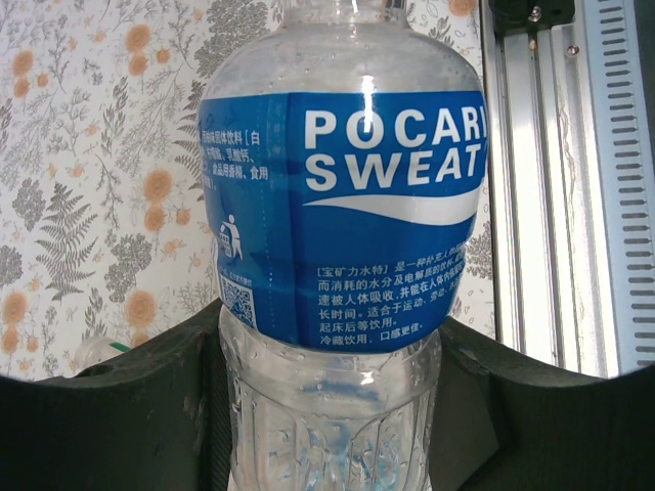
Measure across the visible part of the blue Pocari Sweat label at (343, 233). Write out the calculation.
Actual size ~ 4.5 cm
Edge pixels: (342, 95), (345, 350)
Apparent size = sqrt((345 - 342)**2 + (350 - 95)**2) = 255 px
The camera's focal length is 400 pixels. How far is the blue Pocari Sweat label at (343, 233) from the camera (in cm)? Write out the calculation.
Depth = focal length * actual size / apparent size = 400 * 4.5 / 255 = 7.1 cm
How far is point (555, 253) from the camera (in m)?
0.353
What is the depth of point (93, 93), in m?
0.537
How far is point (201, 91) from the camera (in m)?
0.487
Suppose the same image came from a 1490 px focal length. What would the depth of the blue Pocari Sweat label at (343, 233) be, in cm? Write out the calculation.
Depth = focal length * actual size / apparent size = 1490 * 4.5 / 255 = 26.3 cm
